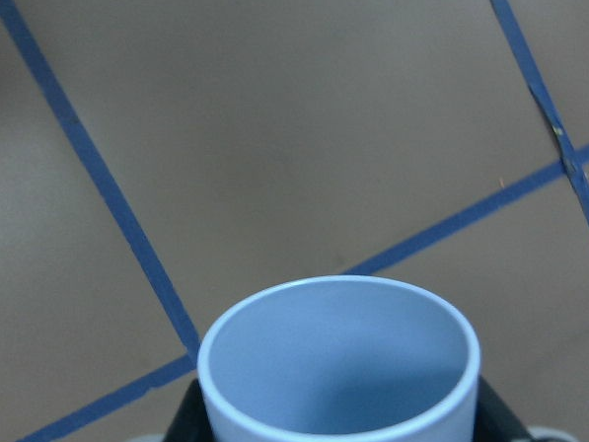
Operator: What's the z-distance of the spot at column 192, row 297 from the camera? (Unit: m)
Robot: That's 0.255 metres.
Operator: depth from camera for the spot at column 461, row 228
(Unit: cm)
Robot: Maybe 26.9 centimetres.
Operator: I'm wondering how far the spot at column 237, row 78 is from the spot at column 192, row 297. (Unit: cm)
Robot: About 12.3 centimetres, straight-line.
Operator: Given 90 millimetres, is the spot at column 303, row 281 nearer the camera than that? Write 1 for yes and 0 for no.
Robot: 0
